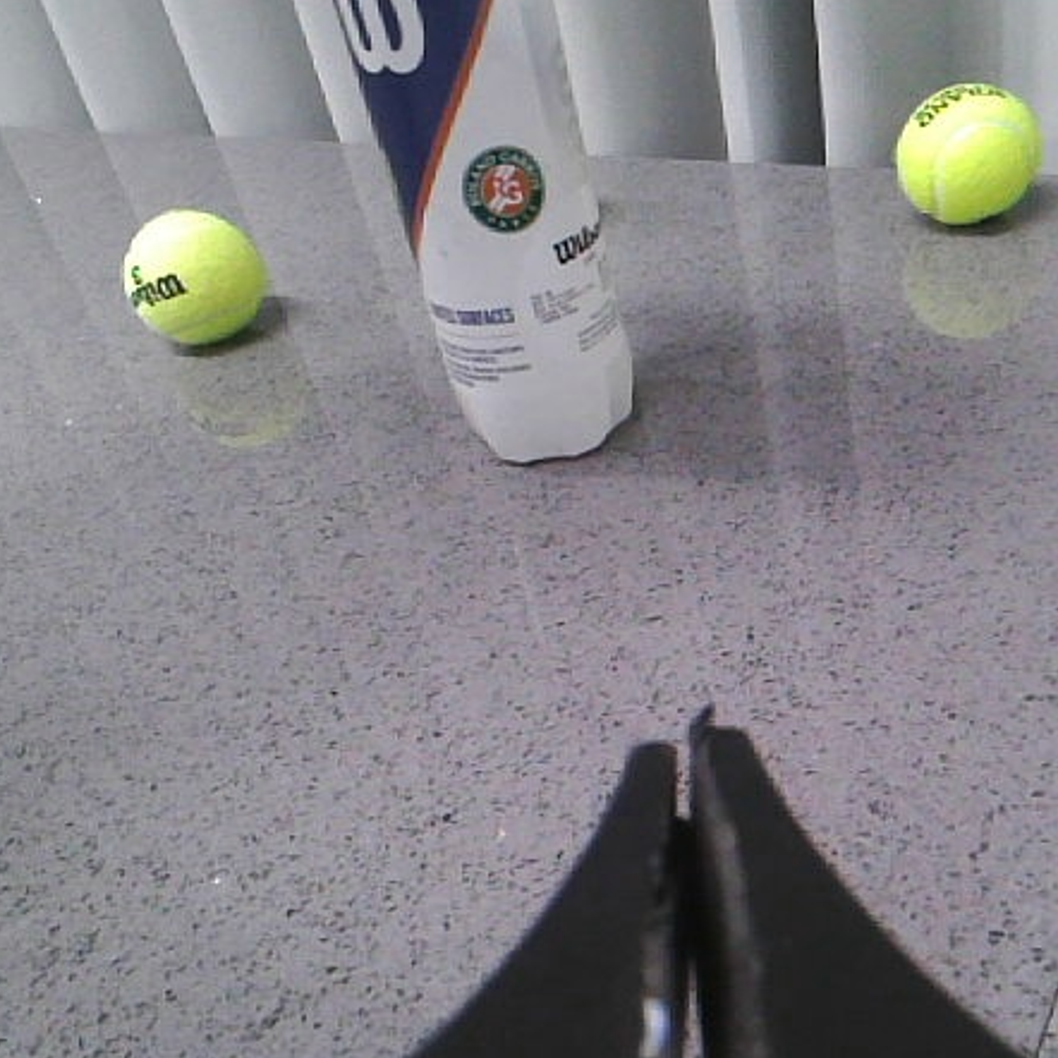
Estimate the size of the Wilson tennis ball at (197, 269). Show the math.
Physical span ≈ 6.4 cm
Endpoints: (163, 331), (225, 220)
Span in pixels = √((225 − 163)² + (331 − 220)²) = 127 px
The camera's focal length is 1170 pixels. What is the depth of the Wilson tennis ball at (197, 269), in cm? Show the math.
Depth = focal length × physical span ÷ span in pixels = 1170 × 6.4 ÷ 127 = 59.0 cm
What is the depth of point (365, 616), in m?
0.402
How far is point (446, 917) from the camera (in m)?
0.293
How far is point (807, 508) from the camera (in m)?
0.410
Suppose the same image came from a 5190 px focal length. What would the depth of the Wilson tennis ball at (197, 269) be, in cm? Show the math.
Depth = focal length × physical span ÷ span in pixels = 5190 × 6.4 ÷ 127 = 261.5 cm
